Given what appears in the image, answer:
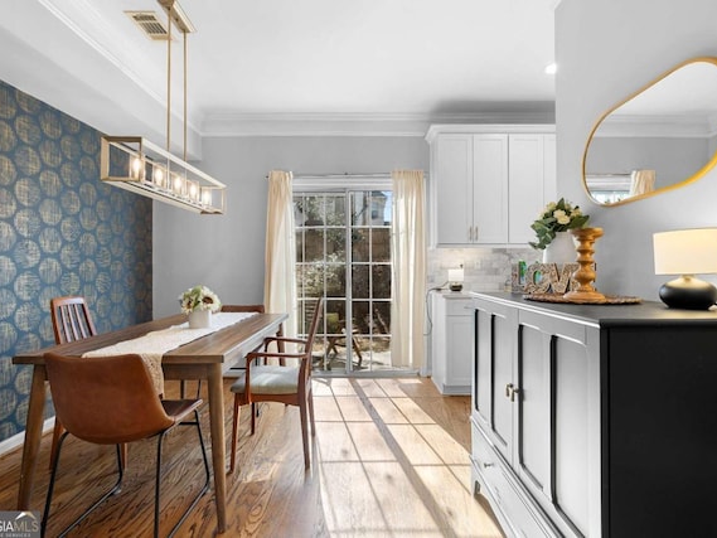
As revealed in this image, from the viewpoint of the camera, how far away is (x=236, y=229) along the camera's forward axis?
4542 mm

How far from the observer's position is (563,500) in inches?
49.1

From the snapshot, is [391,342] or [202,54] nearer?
[202,54]

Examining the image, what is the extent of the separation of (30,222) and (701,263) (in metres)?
3.58

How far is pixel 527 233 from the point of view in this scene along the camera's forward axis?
4.06 m

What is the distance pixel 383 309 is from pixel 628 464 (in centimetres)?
357

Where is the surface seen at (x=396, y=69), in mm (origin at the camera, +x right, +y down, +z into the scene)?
(308, -1613, 3454)

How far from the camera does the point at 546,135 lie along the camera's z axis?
404cm

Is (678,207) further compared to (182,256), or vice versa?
(182,256)

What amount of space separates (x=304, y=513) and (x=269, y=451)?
2.42 feet

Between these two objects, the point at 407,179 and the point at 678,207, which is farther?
the point at 407,179

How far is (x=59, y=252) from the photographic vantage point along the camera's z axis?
124 inches

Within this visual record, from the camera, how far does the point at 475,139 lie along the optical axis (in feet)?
13.3

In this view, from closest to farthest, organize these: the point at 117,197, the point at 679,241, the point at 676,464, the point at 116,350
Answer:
the point at 676,464, the point at 679,241, the point at 116,350, the point at 117,197

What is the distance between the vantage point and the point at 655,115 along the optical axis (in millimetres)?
1558

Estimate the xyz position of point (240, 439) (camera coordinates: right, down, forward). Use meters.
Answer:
(-0.80, 1.15, 2.88)

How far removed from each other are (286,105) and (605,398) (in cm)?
393

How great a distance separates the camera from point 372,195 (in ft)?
15.0

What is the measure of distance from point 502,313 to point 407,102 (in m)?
2.99

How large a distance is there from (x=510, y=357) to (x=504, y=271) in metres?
2.92

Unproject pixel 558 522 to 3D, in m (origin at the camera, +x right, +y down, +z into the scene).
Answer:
(0.60, 0.75, 1.26)

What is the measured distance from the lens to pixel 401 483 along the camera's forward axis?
230 cm

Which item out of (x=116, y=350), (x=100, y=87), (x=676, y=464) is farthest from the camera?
(x=100, y=87)
